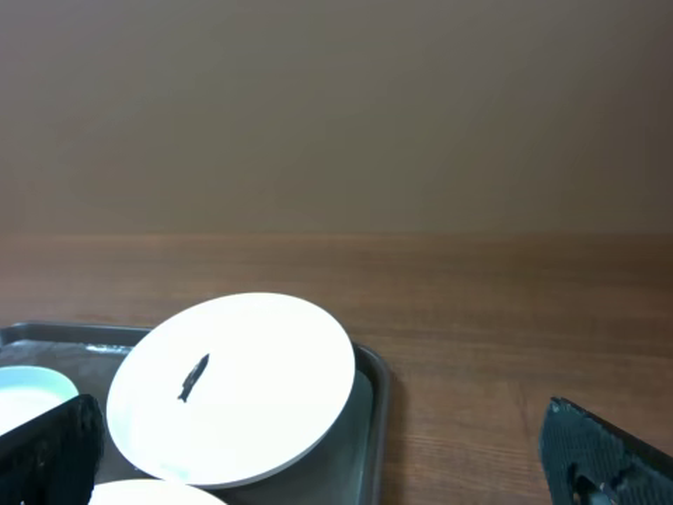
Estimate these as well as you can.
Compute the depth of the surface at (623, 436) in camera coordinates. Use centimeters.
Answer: 7.5 cm
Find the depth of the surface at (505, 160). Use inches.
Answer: 21.4 in
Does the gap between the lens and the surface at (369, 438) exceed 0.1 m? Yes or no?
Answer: Yes
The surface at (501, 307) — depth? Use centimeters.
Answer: 44.3 cm
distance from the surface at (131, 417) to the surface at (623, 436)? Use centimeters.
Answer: 32.9 cm
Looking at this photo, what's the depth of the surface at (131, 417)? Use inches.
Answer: 12.7 in
